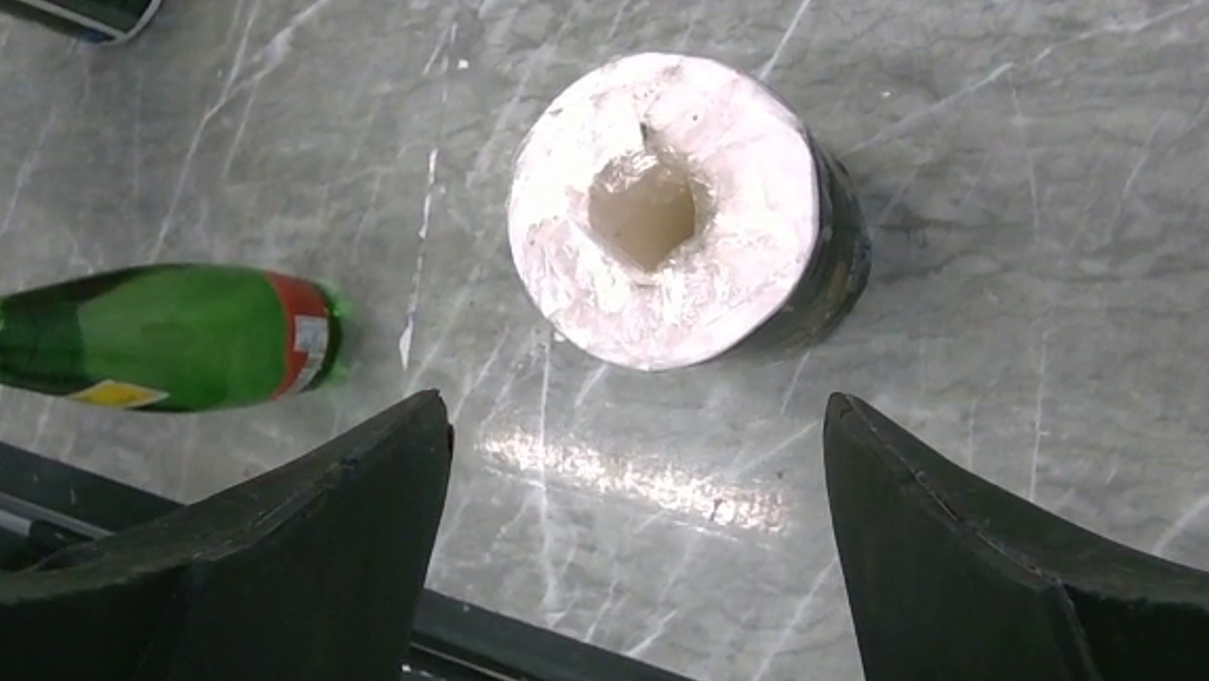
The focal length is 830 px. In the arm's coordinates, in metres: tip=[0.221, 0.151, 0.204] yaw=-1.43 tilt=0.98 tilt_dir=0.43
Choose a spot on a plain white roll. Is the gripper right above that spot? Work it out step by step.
Plain white roll: pixel (662, 216)
Where the gripper would land: (848, 377)
Error right in the image ≈ -0.034 m
Error up in the image ≈ 0.051 m
Image right, in the arm's axes = (cos(yaw), sin(yaw)) = (cos(-1.43), sin(-1.43)) = (0.140, -0.990)
Image up, in the arm's axes = (-sin(yaw), cos(yaw)) = (0.990, 0.140)
Move = error right · image right + error up · image up = -0.034 · (0.140, -0.990) + 0.051 · (0.990, 0.140) = (0.046, 0.041) m
New position = tip + move = (0.221, 0.151) + (0.046, 0.041) = (0.267, 0.192) m
Distance to move = √(0.046² + 0.041²) = 0.062 m
Lined up (within 0.02 m)? 0.062 ≥ 0.02, so no
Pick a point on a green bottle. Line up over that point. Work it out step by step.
Green bottle: pixel (175, 336)
Where the gripper would land: (848, 377)
Error right in the image ≈ -0.255 m
Error up in the image ≈ 0.016 m
Image right, in the arm's axes = (cos(yaw), sin(yaw)) = (cos(-1.43), sin(-1.43)) = (0.140, -0.990)
Image up, in the arm's axes = (-sin(yaw), cos(yaw)) = (0.990, 0.140)
Move = error right · image right + error up · image up = -0.255 · (0.140, -0.990) + 0.016 · (0.990, 0.140) = (-0.020, 0.255) m
New position = tip + move = (0.221, 0.151) + (-0.020, 0.255) = (0.201, 0.406) m
Distance to move = √((-0.020)² + 0.255²) = 0.256 m
Lined up before the move (within 0.02 m)? 0.256 ≥ 0.02, so no
